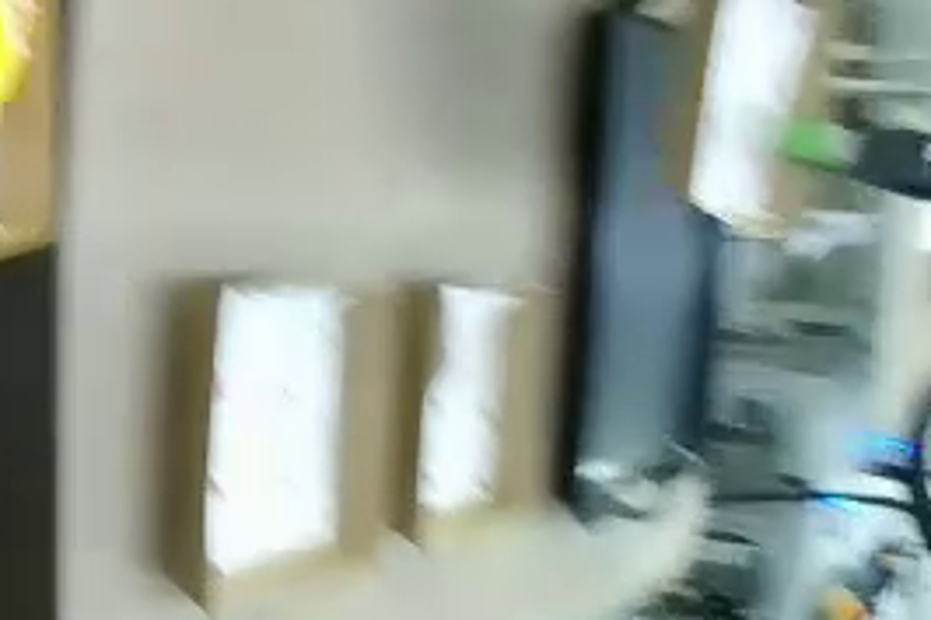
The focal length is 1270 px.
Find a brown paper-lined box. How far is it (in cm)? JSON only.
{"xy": [211, 313], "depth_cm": 52.5}
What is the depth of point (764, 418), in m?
2.490
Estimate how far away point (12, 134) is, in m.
0.415
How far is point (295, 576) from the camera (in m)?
0.608
